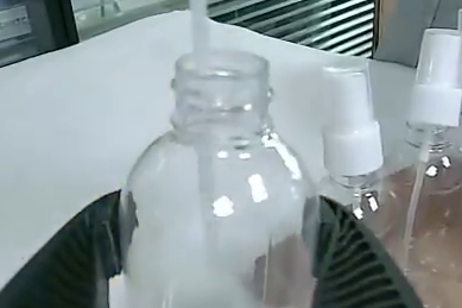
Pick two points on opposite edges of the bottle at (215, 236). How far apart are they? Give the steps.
True size ≈ 4.6 cm
Edge pixels: (121, 236), (316, 236)
Size in the image = 316 − 121 = 195 px
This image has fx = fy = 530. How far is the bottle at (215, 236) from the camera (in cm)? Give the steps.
Distance from the camera = focal length × true size / size in the image = 530 × 4.6 / 195 = 12.5 cm
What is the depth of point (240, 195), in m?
0.117
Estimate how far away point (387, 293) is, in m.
0.099
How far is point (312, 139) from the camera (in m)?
0.458
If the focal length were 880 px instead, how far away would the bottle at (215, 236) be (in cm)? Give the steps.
Distance from the camera = focal length × true size / size in the image = 880 × 4.6 / 195 = 20.8 cm
